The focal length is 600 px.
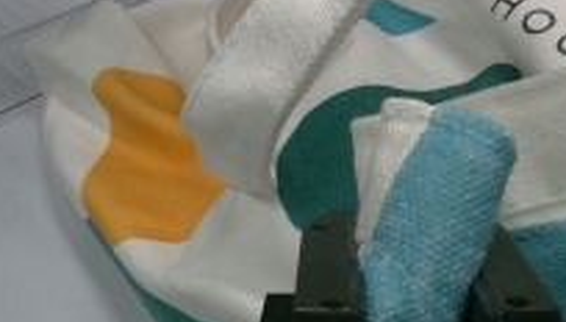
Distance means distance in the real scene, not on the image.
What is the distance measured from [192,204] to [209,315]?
0.182 ft

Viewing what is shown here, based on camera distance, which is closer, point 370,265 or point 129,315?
point 370,265

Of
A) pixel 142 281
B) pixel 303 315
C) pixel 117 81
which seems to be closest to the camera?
pixel 303 315

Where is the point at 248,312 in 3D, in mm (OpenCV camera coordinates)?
(-10, 45, 177)

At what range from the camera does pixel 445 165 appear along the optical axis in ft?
0.292

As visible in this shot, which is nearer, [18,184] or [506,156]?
[506,156]

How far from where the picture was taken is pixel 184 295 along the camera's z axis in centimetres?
19.4

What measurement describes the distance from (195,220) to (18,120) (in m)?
0.123

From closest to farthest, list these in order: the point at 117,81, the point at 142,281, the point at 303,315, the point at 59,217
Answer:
the point at 303,315 → the point at 142,281 → the point at 59,217 → the point at 117,81

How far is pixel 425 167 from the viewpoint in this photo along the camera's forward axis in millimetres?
90

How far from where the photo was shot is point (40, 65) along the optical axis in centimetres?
28.5

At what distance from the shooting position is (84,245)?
9.42 inches

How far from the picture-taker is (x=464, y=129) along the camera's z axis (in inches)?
3.58

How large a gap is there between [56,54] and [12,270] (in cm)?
10.0

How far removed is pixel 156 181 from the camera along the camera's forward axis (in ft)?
0.790

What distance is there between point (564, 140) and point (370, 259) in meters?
0.045

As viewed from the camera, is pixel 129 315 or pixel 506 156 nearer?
pixel 506 156

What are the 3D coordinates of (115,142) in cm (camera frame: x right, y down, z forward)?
(-6.9, -0.7, 26.0)

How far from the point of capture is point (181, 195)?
0.235 meters

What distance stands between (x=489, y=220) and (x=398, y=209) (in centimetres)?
1.4

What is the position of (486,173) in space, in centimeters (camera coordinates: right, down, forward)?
(3.0, 0.2, 8.8)

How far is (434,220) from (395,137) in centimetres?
2.2

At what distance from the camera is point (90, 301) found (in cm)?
21.9
